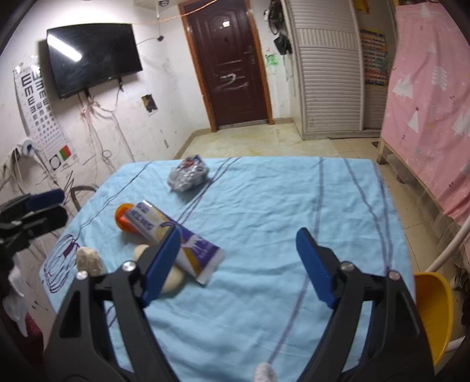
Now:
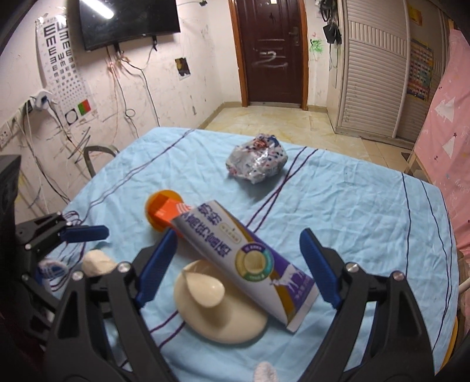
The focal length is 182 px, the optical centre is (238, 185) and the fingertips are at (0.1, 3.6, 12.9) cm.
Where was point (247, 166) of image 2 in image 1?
[178, 180]
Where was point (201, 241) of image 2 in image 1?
[139, 223]
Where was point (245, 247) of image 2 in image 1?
[162, 224]
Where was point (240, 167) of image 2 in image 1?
[176, 182]
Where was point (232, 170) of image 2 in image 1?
[172, 186]
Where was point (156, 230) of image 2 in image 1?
[125, 232]
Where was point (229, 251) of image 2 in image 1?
[153, 227]
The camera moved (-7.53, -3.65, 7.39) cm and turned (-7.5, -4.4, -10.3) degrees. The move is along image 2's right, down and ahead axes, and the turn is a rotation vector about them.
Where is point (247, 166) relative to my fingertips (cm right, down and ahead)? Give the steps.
Same point in image 1: (178, 180)
Lens distortion: small
Without the rotation = (178, 180) rotated by (7.5, 4.4, 10.3) degrees = (196, 147)
Disparity in x = 196 - 247 = -51 px
Pixels from centre = 196 - 238 = -42 px
Depth = (focal length * move right - pixels from centre * move ahead) / disparity = (182 * (-7.53) - (-42) * 7.39) / (-51) = (-1370.46 - (-310.38)) / (-51) = -1060.08 / (-51) = 20.8 cm
Right of the camera = (x - centre x) * depth / focal length = (247 - 238) * 20.8 / 182 = 1.0 cm
Down from the camera = (y - centre y) * depth / focal length = (166 - 185) * 20.8 / 182 = -2.2 cm
From the fingertips = (right, down, depth) - fingertips = (1.0, -2.2, 20.8) - (0.1, 3.6, 12.9) = (0.9, -5.8, 7.9) cm
If I closed now, would that point be between the fingertips? no
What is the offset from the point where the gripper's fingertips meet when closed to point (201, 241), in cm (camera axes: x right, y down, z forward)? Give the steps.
Same point in image 1: (139, 223)
Lens distortion: large, but it has little effect on this depth
Without the rotation = (139, 223) rotated by (7.5, 4.4, 10.3) degrees = (155, 182)
Disparity in y = 182 - 241 = -59 px
Pixels from centre = 182 - 185 = -3 px
Depth = (focal length * move down - pixels from centre * move ahead) / disparity = (182 * (-3.65) - (-3) * 7.39) / (-59) = (-664.3 - (-22.17)) / (-59) = -642.13 / (-59) = 10.9 cm
Right of the camera ~ -2.3 cm
Down from the camera ~ 3.5 cm
From the fingertips = (right, down, depth) - fingertips = (-2.3, 3.5, 10.9) - (0.1, 3.6, 12.9) = (-2.4, -0.1, -2.0) cm
If I closed now, would that point be between the fingertips? maybe
